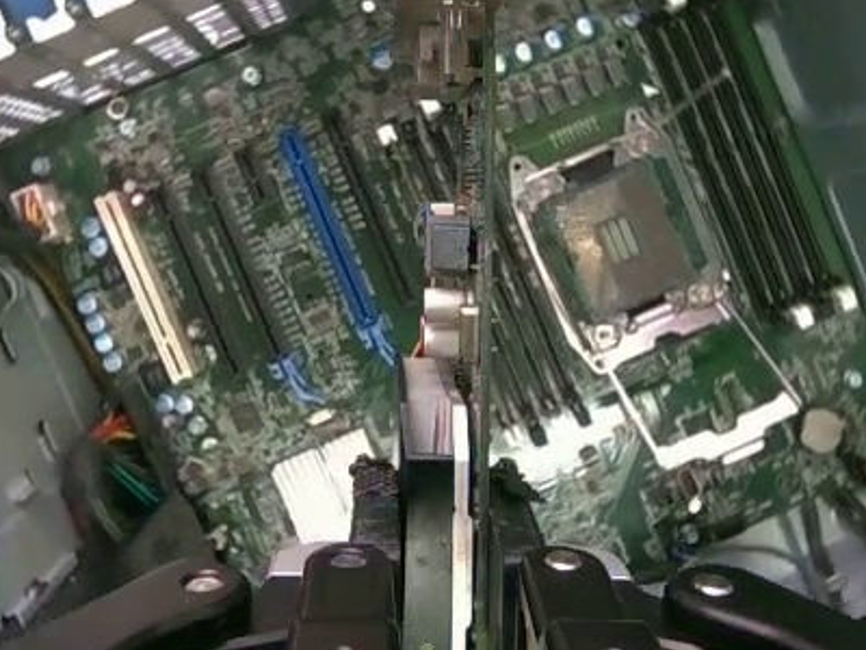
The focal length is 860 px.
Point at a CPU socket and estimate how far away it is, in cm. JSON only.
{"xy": [613, 226], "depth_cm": 37.6}
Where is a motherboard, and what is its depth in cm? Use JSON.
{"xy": [687, 382], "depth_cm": 37.8}
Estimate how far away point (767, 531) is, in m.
0.39
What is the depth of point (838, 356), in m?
0.38
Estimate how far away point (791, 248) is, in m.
0.37
